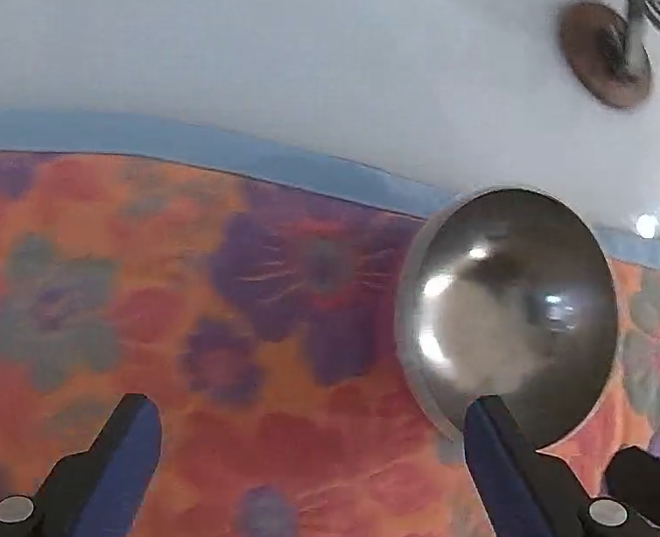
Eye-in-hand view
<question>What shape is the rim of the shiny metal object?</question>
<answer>Round</answer>
<question>Quick one: depth of the floral cloth at pixel 227,380 (inches)?</question>
<answer>9.1 inches</answer>
<question>Which one is farther, camera-wise: the spot at 21,327 or the spot at 470,103?</question>
<answer>the spot at 470,103</answer>
<question>Distance of the spot at 150,340 from the lens (inches)?</question>
<answer>8.9 inches</answer>
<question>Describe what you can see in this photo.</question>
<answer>A shiny metal bowl sits on a colourful flower-patterned cloth with a blue border, with a plain white surface beyond it. Two dark gripper fingers reach in from the bottom of the view. Part of a brown round object with a metal piece on it is visible at the top right.</answer>
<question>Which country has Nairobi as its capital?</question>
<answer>Kenya</answer>
